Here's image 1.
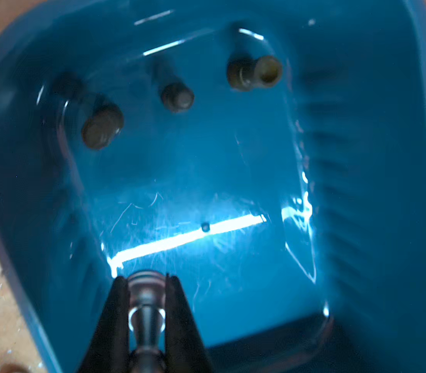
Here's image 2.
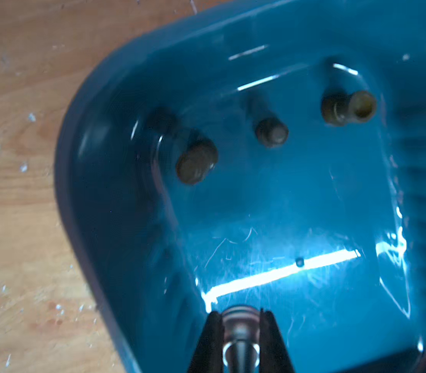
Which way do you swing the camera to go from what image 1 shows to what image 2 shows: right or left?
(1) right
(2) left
2
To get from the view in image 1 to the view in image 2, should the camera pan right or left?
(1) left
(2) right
1
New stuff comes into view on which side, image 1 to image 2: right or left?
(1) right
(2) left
2
